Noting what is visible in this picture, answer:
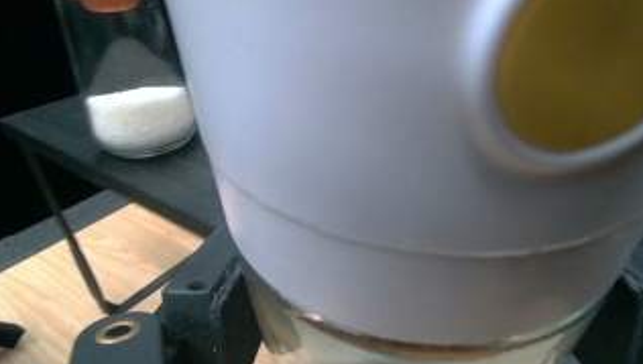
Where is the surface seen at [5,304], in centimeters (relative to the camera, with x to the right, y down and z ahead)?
(-32.7, 12.8, 48.5)

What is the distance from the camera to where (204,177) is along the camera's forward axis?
0.913 ft

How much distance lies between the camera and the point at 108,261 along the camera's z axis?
0.536 metres

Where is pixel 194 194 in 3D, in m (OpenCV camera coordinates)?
(-0.072, 0.007, 0.263)

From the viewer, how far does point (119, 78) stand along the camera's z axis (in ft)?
0.914

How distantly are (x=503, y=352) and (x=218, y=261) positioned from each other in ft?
0.159

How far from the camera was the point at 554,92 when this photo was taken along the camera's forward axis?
3.6 centimetres

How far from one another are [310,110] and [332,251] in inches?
0.65

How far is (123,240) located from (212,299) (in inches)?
21.59

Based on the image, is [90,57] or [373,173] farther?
[90,57]

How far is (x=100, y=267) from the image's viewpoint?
0.528 metres

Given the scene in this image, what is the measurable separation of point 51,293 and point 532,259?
55.6 centimetres

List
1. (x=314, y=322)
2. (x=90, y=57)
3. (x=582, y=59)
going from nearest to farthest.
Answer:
(x=582, y=59) < (x=314, y=322) < (x=90, y=57)

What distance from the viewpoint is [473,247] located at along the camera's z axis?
4.5cm

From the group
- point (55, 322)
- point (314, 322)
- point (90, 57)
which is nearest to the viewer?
point (314, 322)

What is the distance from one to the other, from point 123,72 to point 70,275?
0.337 metres

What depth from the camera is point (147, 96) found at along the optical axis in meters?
0.285

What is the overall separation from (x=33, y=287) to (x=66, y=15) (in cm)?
35.8

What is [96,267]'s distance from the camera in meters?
0.528

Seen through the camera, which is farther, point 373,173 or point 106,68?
point 106,68

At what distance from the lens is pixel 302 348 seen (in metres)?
0.064

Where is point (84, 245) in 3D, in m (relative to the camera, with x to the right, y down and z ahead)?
(-0.286, 0.078, 0.562)
